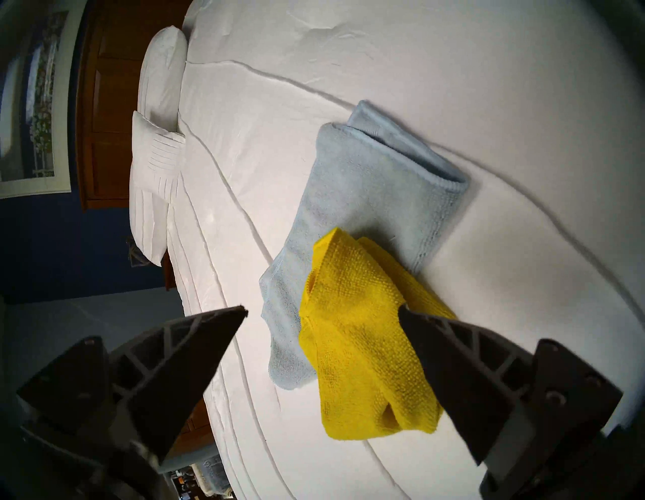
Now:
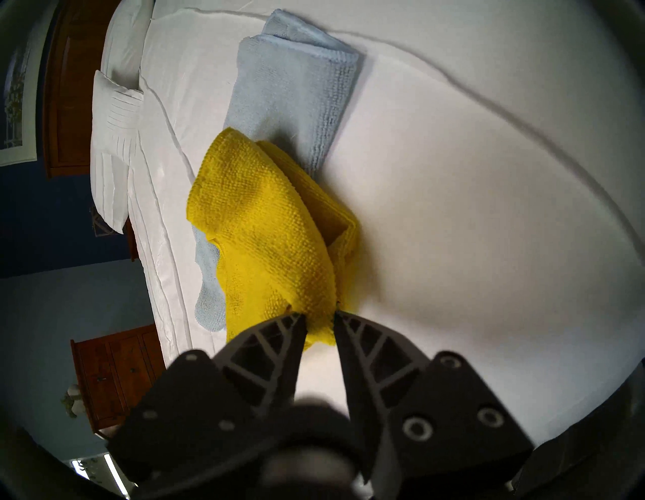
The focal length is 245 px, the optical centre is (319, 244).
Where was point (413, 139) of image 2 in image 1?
[520, 266]
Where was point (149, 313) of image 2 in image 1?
hidden
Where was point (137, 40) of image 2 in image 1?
[173, 82]
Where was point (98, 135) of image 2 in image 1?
[139, 174]
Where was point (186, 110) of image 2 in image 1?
[245, 169]
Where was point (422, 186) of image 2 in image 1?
[527, 306]
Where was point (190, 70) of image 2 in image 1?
[247, 131]
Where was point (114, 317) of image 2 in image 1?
hidden
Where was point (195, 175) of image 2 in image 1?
[259, 234]
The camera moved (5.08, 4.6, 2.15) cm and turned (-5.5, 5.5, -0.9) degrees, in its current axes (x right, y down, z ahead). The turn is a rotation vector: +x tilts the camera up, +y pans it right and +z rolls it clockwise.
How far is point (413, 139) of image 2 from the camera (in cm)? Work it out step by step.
Same point in image 1: (520, 266)
Lens distortion: too large to triangulate
Depth: about 10.0 cm
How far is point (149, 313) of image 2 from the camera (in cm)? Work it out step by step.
Same point in image 1: hidden, so can't triangulate
Depth: about 207.7 cm
